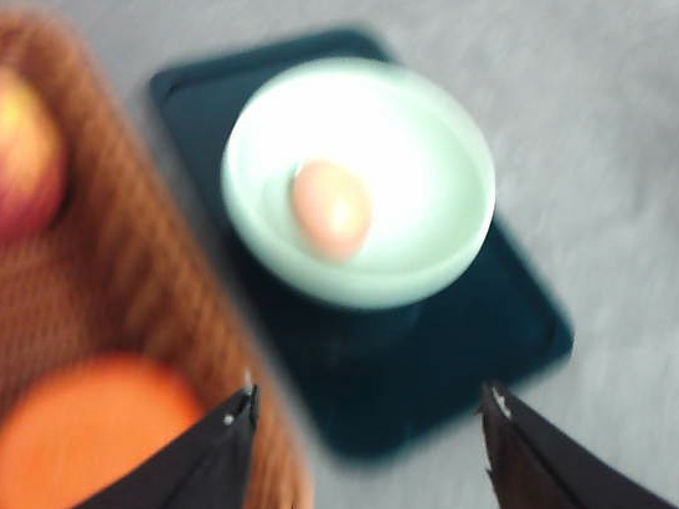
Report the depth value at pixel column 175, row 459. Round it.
roughly 9 centimeters

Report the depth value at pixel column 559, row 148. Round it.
roughly 40 centimeters

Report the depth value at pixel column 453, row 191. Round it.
roughly 32 centimeters

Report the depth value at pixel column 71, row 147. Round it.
roughly 28 centimeters

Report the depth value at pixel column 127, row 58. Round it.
roughly 36 centimeters

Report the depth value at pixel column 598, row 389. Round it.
roughly 32 centimeters

